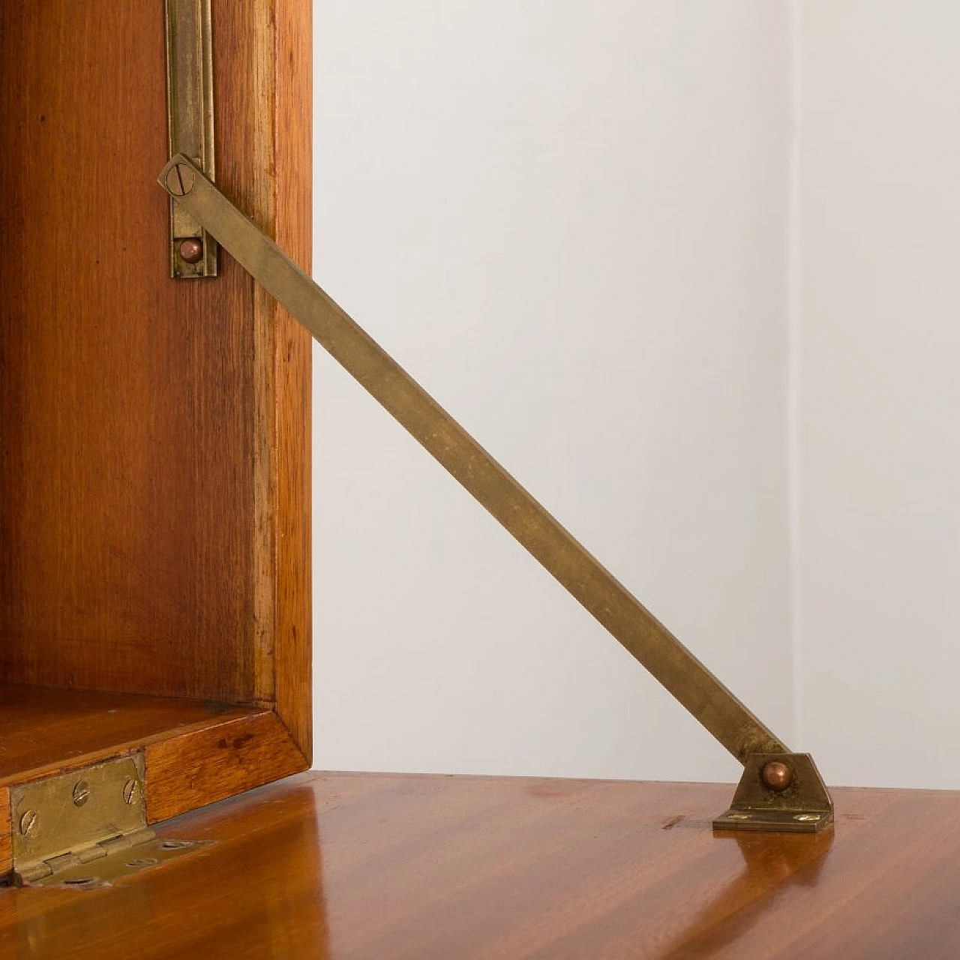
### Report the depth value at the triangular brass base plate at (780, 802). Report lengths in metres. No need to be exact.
approximately 0.66 metres

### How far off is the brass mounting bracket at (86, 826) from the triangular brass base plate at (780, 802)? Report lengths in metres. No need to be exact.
approximately 0.20 metres

